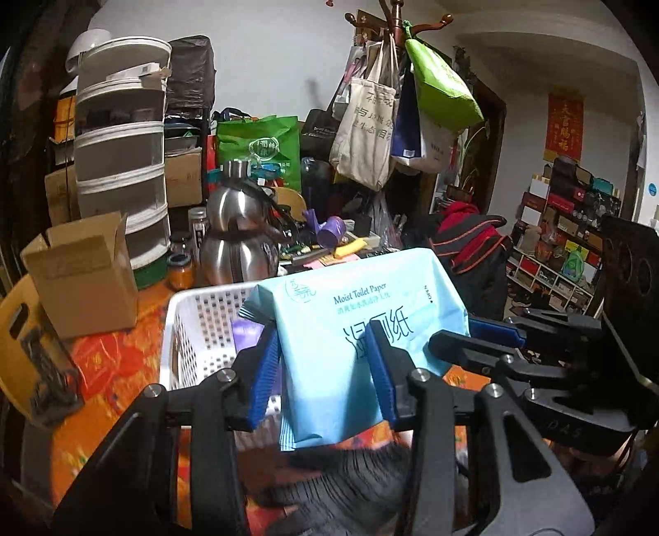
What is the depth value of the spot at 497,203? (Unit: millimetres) The camera is 2592 mm from the spot at 497,203.
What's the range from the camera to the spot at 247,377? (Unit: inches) Estimated at 3.1 in.
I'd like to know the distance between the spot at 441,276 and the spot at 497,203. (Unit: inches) About 130.4 in.
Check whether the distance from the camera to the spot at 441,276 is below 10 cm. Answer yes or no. No
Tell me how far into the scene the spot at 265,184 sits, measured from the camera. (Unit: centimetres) The camera is 104.5 cm from the spot at 265,184.
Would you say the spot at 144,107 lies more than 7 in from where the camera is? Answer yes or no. Yes
